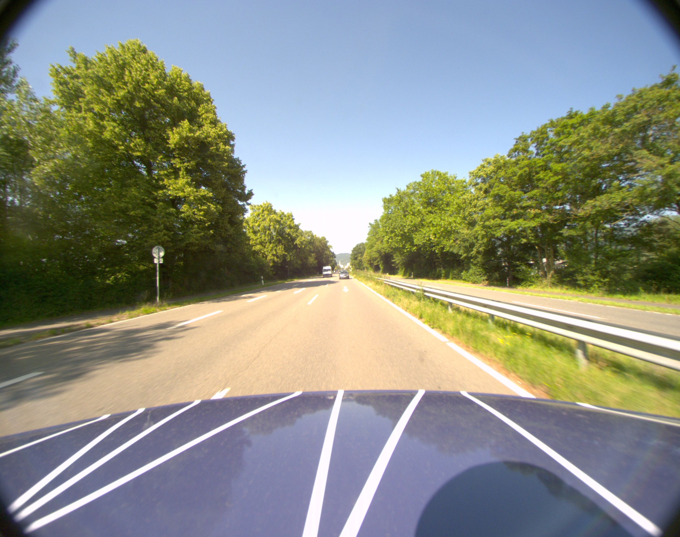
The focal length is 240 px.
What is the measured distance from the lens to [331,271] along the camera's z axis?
52590mm

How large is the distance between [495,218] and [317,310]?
2260cm

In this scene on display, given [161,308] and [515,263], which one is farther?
[515,263]

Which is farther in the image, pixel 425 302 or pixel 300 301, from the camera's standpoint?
pixel 300 301

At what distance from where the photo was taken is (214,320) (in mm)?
9004

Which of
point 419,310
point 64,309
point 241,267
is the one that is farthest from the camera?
point 241,267

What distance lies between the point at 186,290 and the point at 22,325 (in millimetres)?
10465

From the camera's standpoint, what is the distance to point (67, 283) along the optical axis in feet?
37.5

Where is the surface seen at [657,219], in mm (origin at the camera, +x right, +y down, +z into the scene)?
(17405, -2836, 13146)

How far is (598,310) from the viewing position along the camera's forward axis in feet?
35.3

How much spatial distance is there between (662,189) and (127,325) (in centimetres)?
2204

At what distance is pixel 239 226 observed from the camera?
20988 millimetres

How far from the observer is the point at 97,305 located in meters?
12.7

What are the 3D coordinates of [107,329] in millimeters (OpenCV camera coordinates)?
(-8010, 1998, 8190)

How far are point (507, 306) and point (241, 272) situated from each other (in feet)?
93.5

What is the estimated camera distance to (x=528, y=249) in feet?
88.3

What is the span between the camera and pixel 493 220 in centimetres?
2379

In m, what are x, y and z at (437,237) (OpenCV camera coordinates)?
(15.74, -5.44, 39.03)

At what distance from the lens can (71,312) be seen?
11.3m

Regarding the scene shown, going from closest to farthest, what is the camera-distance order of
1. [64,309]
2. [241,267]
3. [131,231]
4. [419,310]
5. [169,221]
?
[419,310]
[64,309]
[131,231]
[169,221]
[241,267]

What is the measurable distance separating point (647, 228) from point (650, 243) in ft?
2.94

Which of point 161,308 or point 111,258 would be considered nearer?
point 161,308

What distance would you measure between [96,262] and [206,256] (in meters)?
8.41
